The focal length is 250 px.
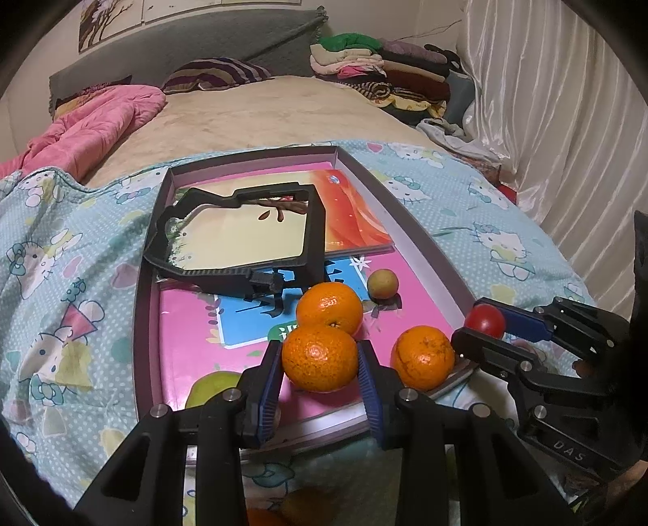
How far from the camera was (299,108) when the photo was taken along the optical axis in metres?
0.556

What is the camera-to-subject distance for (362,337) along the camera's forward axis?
0.165 m

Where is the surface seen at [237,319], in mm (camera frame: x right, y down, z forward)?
(-58, 25, 163)

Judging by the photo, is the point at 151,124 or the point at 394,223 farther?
the point at 151,124

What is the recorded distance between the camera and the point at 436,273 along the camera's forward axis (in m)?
0.193

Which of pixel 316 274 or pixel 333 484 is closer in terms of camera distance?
pixel 333 484

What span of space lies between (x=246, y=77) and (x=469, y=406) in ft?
4.905

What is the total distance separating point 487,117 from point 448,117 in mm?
277

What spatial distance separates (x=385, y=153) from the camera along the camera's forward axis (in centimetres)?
37.3

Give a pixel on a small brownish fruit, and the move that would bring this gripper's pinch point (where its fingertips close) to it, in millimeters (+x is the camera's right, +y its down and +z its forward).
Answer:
(382, 284), offset (44, -34, 45)

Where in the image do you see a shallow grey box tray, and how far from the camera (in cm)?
(141, 284), 14.2 cm

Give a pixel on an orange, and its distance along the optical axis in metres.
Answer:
(319, 364), 0.101 metres

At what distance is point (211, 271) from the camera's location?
0.516 ft

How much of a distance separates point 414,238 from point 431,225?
0.193 ft

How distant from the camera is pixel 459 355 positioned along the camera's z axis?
0.140 meters

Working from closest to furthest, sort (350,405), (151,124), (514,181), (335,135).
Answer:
1. (350,405)
2. (335,135)
3. (151,124)
4. (514,181)

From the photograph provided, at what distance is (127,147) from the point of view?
1.253ft

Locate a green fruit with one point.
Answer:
[214,388]

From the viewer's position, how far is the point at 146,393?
0.105m

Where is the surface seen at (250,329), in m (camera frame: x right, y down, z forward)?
(-0.048, 0.031, 0.160)

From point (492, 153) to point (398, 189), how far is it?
122.7 centimetres
